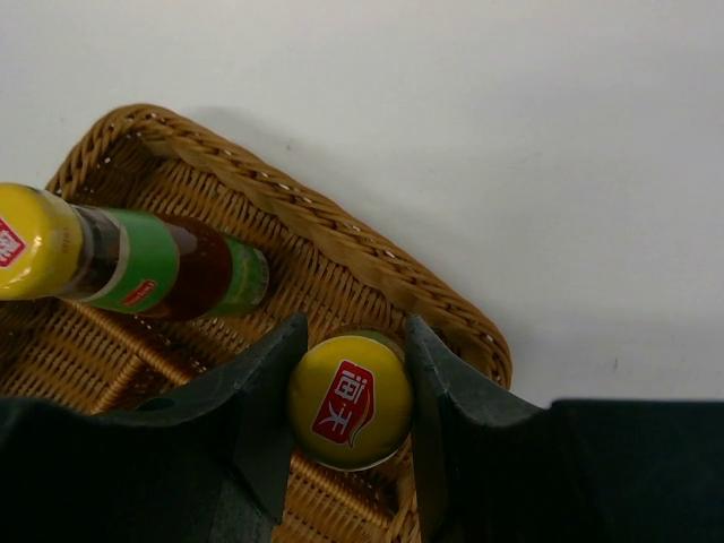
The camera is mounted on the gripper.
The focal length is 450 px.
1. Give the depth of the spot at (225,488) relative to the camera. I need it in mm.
68 millimetres
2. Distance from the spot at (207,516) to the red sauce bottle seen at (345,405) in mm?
46 millimetres
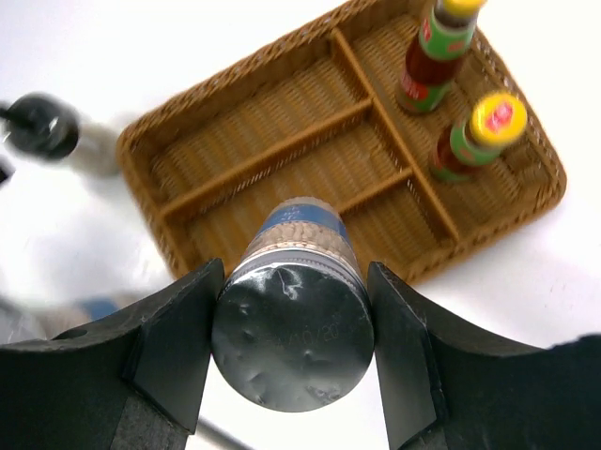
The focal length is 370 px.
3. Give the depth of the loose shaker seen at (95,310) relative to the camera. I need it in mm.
366 millimetres
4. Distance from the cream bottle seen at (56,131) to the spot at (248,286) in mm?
337 millimetres
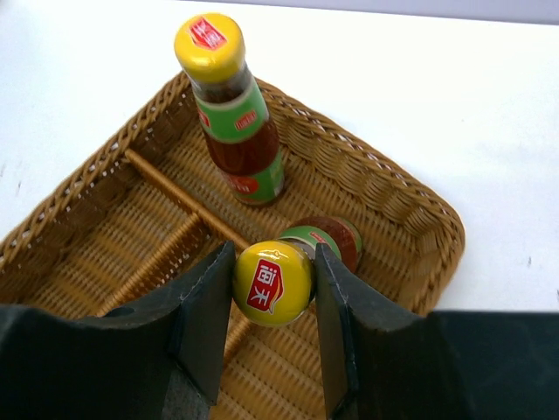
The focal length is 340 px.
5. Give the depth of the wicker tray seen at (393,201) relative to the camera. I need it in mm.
304 millimetres
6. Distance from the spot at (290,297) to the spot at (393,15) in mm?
419 millimetres
